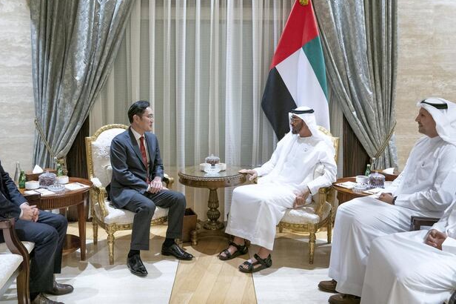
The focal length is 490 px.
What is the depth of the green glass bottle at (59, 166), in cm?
453.7
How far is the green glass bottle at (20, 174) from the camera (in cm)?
415.6
